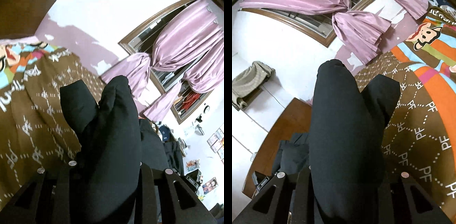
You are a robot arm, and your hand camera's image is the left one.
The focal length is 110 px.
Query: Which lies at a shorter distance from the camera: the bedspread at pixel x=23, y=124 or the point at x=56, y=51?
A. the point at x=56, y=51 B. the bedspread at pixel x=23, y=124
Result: B.
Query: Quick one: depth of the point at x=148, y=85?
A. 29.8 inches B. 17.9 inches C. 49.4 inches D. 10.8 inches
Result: C.
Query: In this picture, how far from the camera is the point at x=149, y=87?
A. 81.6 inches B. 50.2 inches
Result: B.
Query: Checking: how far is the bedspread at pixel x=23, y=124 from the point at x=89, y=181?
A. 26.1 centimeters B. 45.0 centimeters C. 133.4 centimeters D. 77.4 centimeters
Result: A.
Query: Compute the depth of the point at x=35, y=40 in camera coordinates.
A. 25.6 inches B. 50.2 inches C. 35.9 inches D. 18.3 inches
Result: A.
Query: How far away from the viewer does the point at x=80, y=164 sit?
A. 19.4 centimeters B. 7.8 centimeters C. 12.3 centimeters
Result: B.
